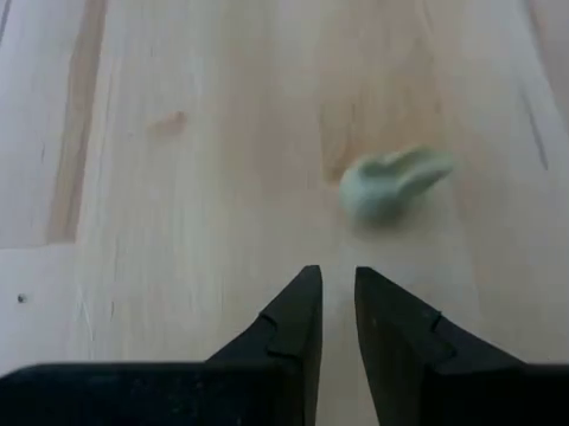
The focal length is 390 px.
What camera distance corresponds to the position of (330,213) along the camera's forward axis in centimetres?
13.0

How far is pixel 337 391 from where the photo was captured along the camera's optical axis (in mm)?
110

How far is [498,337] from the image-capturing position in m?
0.112

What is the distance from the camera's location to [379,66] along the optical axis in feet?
0.494

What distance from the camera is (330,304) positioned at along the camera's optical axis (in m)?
0.119

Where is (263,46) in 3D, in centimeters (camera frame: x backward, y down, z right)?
(-15.8, -6.8, -0.8)

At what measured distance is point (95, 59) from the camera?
0.531 feet

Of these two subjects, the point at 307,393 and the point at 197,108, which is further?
the point at 197,108

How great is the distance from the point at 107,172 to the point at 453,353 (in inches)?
5.06

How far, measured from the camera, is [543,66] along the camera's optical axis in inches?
5.72

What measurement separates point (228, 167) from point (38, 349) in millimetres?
83

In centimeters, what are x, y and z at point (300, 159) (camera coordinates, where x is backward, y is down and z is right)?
(-13.8, -1.9, 0.6)

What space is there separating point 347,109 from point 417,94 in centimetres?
2.8

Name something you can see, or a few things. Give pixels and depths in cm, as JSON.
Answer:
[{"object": "pale cream-green trinket", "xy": [388, 186], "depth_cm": 12.4}]

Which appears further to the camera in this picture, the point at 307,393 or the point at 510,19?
the point at 510,19

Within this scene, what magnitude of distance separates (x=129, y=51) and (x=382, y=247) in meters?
0.130

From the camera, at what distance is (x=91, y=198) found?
139mm

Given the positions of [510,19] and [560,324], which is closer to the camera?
[560,324]
